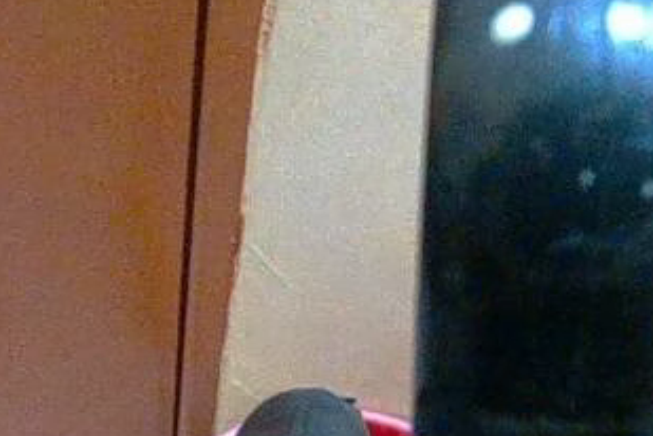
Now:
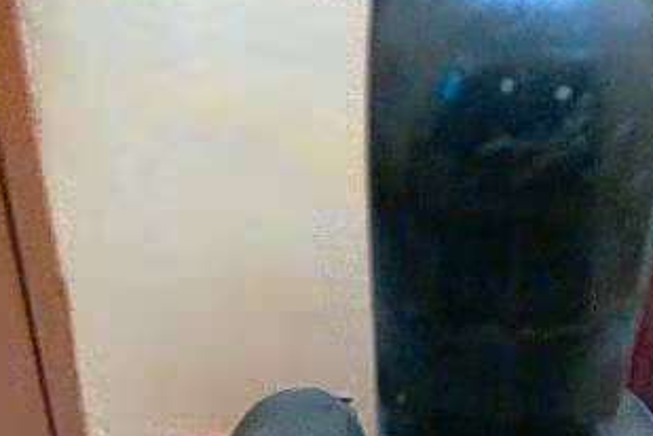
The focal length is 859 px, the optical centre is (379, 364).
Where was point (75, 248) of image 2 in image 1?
[266, 184]
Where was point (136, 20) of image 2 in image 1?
out of view
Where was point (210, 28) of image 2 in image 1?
out of view
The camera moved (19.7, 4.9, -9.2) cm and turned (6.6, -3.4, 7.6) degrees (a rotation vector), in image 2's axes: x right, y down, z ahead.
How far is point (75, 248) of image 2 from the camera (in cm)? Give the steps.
Same point in image 1: (266, 184)
Lens distortion: small
With the camera's turn undone = (266, 184) rotated by (-6.6, 3.4, -7.6) degrees = (303, 299)
Shift in x = 303 - 75 = 228 px
Pixels from centre = 303 - 379 = -76 px
Depth = (focal length × move right - pixels from centre × move ahead) / shift = (859 × 19.7 - (-76) × (-9.2)) / 228 = (16922.3 - 699.2) / 228 = 16223.1 / 228 = 71.2 cm
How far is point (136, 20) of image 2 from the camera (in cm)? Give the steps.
Same point in image 1: out of view, so can't triangulate
Depth by eye ≈ 58.7 cm
